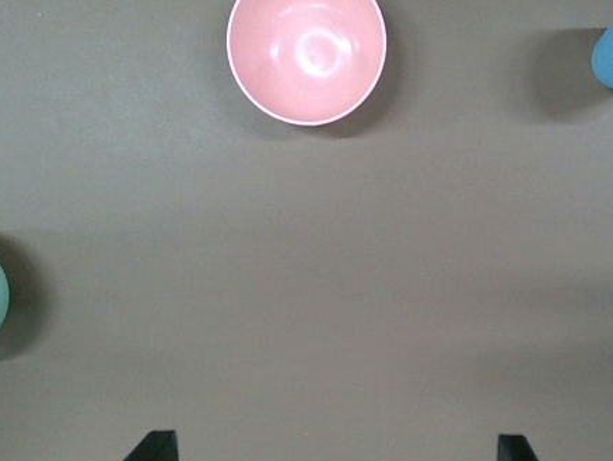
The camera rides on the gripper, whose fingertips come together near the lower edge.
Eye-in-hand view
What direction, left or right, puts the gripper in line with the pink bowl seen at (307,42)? left
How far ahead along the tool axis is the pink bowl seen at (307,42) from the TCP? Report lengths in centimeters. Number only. 35.4
